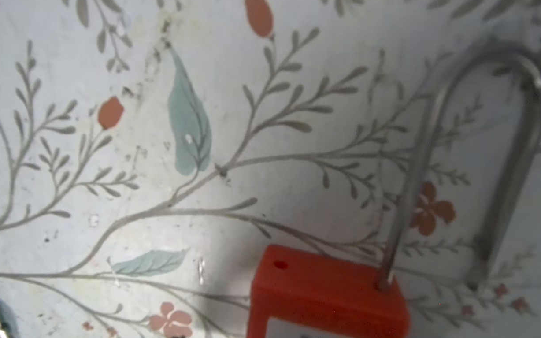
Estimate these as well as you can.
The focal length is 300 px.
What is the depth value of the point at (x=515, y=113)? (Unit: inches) I'd say 3 inches.
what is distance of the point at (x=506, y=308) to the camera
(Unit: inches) Around 3 inches.
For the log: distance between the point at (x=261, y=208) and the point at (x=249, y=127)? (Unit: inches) Straight line: 1 inch.
